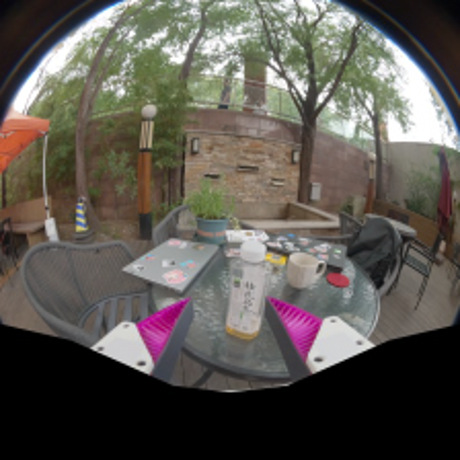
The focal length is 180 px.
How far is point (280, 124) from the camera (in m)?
3.538
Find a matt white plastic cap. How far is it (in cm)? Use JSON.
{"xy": [253, 251], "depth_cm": 26.4}
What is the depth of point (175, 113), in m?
2.421
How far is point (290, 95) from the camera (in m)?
3.337
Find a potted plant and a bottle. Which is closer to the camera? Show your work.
Potted plant: at (210, 204), depth ≈ 70.4 cm
Bottle: at (249, 274), depth ≈ 27.7 cm
Compare the depths: 27.7 < 70.4
Closer to the camera: bottle
